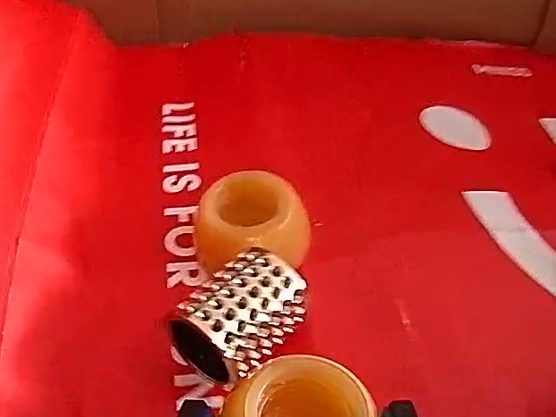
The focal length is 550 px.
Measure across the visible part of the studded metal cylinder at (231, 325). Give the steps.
Physical span ≈ 3.7 cm
Edge pixels: (191, 364), (293, 268)
Span in the image = √((293 - 191)² + (364 - 268)²) = 140 px
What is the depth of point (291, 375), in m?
0.11
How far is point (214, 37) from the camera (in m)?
0.25
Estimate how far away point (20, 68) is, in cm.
18.3
